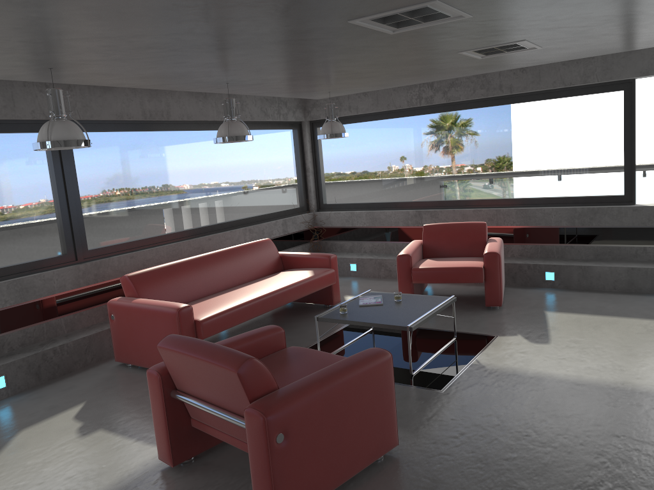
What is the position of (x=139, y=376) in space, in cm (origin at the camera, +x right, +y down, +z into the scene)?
(-173, 122, 524)

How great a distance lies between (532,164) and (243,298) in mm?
4328

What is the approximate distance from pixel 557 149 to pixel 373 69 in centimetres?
320

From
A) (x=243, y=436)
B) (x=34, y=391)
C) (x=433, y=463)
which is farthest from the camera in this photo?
(x=34, y=391)

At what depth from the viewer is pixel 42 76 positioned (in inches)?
168

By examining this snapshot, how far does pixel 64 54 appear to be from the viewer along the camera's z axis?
360 centimetres

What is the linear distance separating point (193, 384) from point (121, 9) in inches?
80.1

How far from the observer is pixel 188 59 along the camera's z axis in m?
4.09

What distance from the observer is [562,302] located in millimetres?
6432

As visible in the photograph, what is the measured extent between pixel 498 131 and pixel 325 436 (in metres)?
5.82

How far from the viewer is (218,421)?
3.31 metres

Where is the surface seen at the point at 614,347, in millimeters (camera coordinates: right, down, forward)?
(2522, 899, 4965)

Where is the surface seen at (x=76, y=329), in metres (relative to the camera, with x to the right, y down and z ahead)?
(-2.61, 0.88, 5.90)

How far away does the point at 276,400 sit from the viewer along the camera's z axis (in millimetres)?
2853

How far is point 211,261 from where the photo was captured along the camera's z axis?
6389mm

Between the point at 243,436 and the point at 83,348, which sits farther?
the point at 83,348

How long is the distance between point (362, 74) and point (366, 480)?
3.88 metres

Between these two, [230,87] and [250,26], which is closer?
[250,26]

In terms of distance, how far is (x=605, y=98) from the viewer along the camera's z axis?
692cm

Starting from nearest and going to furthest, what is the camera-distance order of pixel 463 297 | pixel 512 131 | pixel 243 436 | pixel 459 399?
pixel 243 436 → pixel 459 399 → pixel 463 297 → pixel 512 131

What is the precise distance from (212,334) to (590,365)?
324 cm

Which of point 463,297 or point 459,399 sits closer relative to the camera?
point 459,399

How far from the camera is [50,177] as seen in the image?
228 inches
